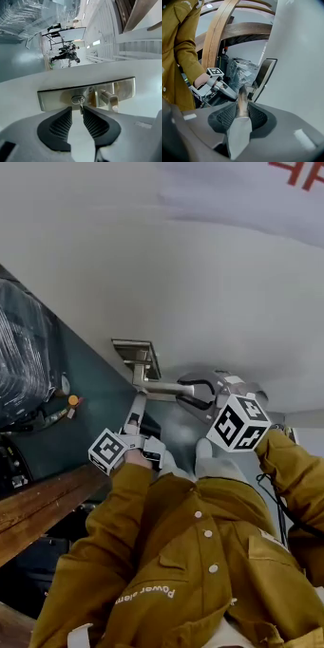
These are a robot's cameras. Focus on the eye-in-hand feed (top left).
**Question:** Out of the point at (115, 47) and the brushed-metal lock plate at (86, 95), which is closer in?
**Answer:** That's the brushed-metal lock plate at (86, 95).

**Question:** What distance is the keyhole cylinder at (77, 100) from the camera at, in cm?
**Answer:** Around 15.5 centimeters.

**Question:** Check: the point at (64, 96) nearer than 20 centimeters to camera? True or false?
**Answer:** true

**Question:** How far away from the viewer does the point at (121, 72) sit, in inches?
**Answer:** I'd estimate 6.7 inches.

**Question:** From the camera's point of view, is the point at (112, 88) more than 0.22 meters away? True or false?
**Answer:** false

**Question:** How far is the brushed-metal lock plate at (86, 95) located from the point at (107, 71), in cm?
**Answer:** roughly 9.1 centimeters

